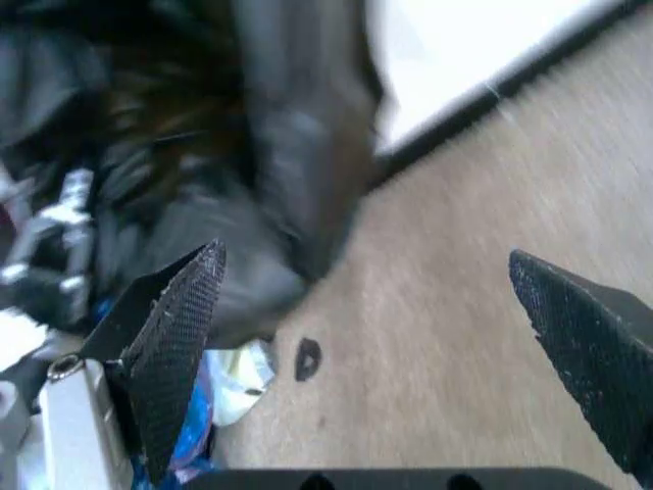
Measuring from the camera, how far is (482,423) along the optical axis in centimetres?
43.3

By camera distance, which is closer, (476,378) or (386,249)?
(476,378)

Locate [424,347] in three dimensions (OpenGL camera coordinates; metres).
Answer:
(0.160, -0.116, -0.511)

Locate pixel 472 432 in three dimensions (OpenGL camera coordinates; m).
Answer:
(0.201, -0.184, -0.436)

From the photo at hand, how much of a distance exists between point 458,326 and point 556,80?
12.96 inches

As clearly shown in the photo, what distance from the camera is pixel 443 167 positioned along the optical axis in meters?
0.593

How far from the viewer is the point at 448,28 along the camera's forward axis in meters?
0.469

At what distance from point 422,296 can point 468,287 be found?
7.2 centimetres

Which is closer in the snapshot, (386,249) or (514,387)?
(514,387)

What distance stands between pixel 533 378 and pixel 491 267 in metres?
0.126

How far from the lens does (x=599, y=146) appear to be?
45.3 centimetres

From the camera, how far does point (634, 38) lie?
0.471m

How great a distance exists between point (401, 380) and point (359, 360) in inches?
3.22

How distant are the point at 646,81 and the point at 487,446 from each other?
1.404ft

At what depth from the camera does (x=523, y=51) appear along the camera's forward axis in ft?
1.635

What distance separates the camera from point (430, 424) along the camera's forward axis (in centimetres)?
47.2

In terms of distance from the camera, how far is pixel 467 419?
0.446 m

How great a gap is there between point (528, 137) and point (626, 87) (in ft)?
0.406

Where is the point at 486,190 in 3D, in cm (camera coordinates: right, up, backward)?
(26.5, 6.9, -53.1)

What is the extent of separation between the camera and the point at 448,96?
0.544 m
